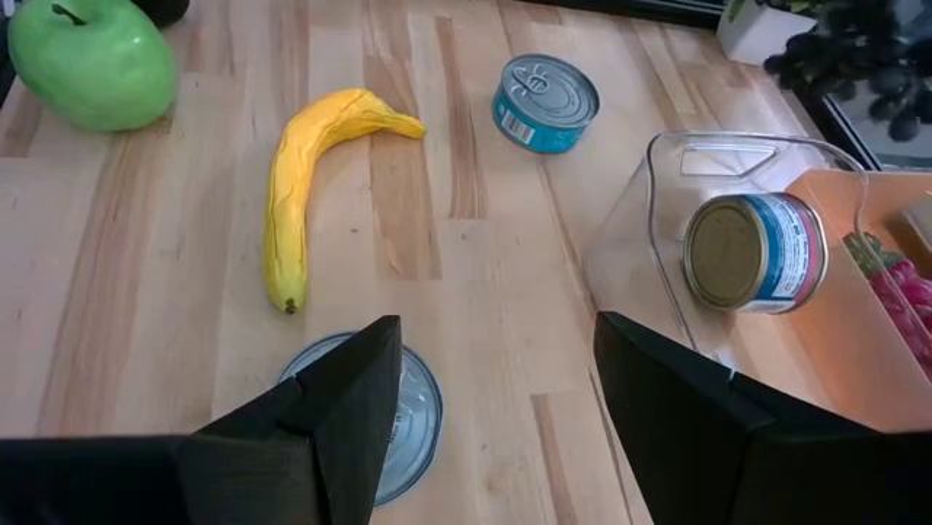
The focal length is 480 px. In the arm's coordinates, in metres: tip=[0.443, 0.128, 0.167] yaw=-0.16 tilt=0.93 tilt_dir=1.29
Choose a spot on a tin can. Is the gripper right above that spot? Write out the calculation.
Tin can: pixel (414, 425)
Going straight down, the gripper lands at: (434, 454)
Error right in the picture ≈ -0.010 m
Error up in the picture ≈ 0.013 m
Picture right, in the arm's axes = (cos(yaw), sin(yaw)) = (cos(-0.16), sin(-0.16)) = (0.987, -0.159)
Picture up, in the arm's axes = (-sin(yaw), cos(yaw)) = (0.159, 0.987)
Move = error right × picture right + error up × picture up = -0.010 × (0.987, -0.159) + 0.013 × (0.159, 0.987) = (-0.008, 0.014) m
Target = tip + move = (0.443, 0.128) + (-0.008, 0.014) = (0.435, 0.142) m
Distance to move = √((-0.008)² + 0.014²) = 0.016 m
Lined up (within 0.02 m)? 0.016 < 0.02, so yes
